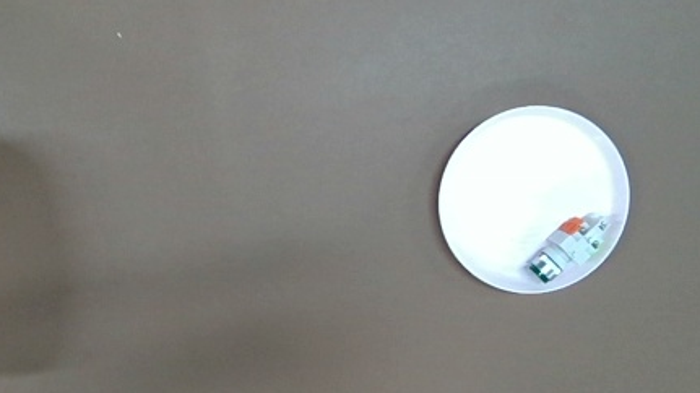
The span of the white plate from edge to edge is 0.186m.
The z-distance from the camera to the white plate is 0.623m.
